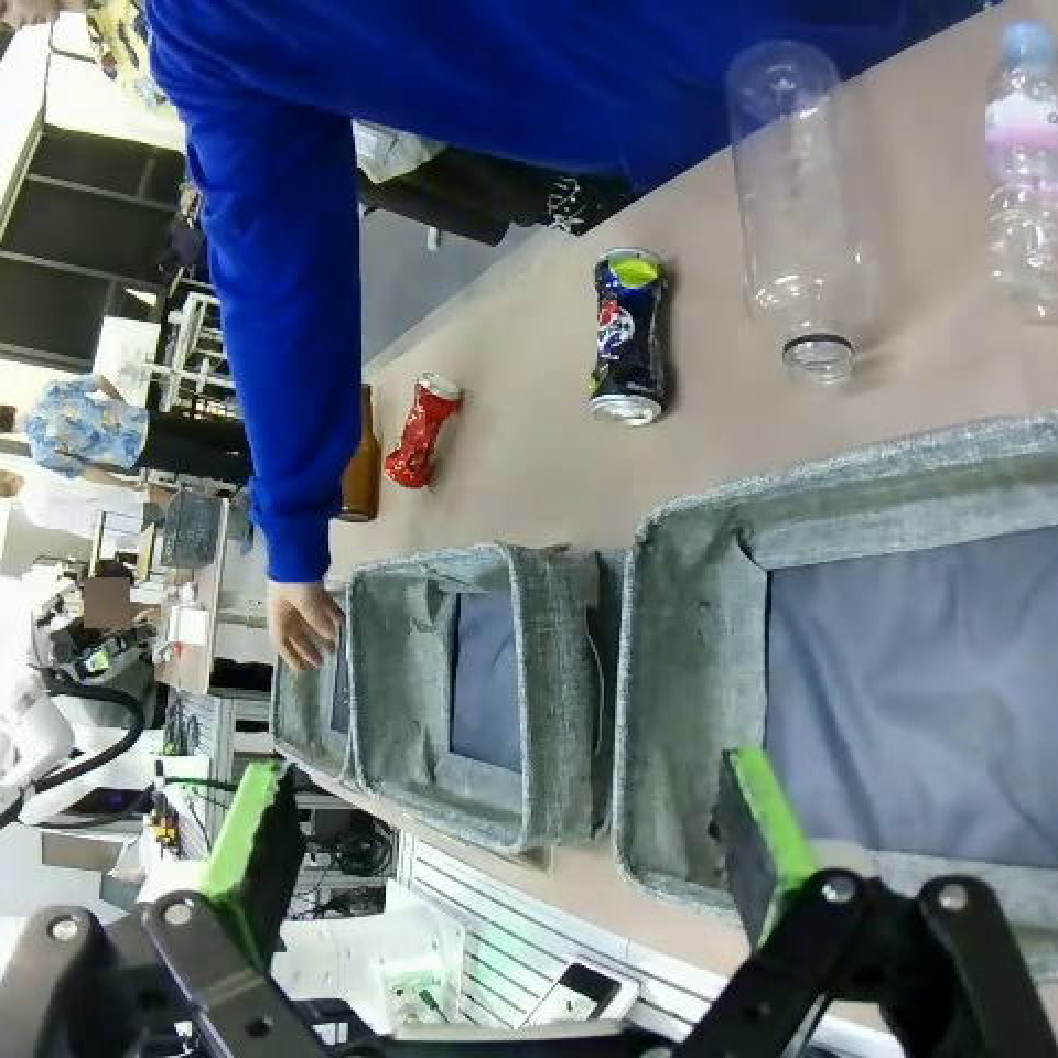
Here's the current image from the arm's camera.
<question>Locate a dark can with one point.</question>
<answer>x=629, y=333</answer>
<question>Do you have the Can basket in sight? True or false?</question>
<answer>true</answer>
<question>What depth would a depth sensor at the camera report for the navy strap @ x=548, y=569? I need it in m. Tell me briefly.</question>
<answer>I don't see a navy strap.</answer>
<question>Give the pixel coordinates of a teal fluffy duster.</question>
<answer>There isn't a teal fluffy duster in this view.</answer>
<question>Find a desk. Give the pixel, then the depth in m.</question>
<answer>x=713, y=439, 0.533 m</answer>
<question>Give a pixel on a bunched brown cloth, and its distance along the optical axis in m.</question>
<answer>There isn't a bunched brown cloth in this view.</answer>
